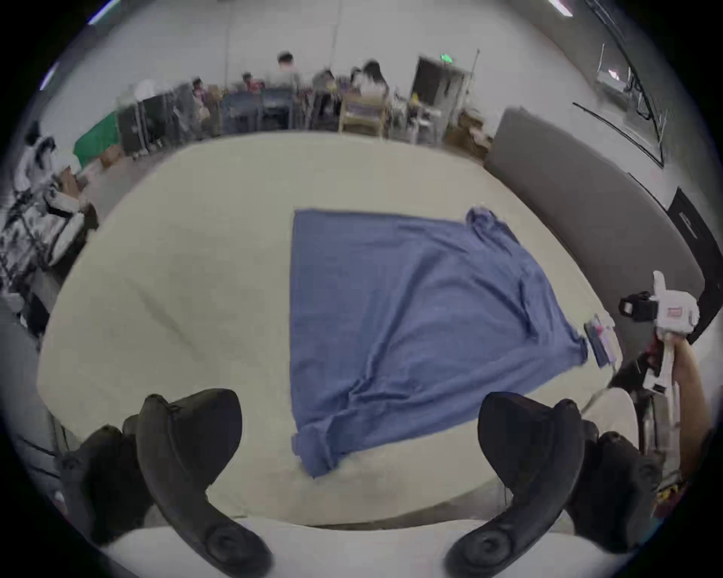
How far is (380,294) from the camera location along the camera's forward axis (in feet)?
1.18

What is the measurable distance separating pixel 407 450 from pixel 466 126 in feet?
21.57

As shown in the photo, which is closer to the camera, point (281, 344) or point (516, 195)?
point (281, 344)

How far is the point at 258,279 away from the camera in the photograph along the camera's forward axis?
0.34m

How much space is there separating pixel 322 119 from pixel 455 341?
472.6 centimetres

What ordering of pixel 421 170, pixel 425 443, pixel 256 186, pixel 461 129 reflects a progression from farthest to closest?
pixel 461 129
pixel 421 170
pixel 256 186
pixel 425 443

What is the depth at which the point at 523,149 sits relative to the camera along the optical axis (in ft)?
2.68

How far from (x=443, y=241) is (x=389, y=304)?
251mm

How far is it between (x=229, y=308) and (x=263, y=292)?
63 mm

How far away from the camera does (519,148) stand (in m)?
0.84

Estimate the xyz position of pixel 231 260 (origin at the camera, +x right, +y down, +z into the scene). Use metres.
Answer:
(-0.247, -0.057, 0.358)

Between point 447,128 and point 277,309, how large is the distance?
6.73 metres

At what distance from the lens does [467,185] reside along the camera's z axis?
2.666ft

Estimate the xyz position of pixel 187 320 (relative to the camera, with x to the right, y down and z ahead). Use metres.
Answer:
(-0.284, 0.049, 0.272)

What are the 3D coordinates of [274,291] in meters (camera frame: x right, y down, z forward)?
(-0.144, 0.003, 0.333)

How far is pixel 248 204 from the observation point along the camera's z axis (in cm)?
46.9

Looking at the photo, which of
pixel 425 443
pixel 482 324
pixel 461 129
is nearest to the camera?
pixel 425 443

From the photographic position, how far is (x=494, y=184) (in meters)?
0.95

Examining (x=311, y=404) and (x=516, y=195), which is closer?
(x=311, y=404)

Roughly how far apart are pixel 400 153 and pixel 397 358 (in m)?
1.02

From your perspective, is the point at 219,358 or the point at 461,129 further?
the point at 461,129

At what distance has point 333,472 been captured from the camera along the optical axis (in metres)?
0.19

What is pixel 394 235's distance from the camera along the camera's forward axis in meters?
0.47
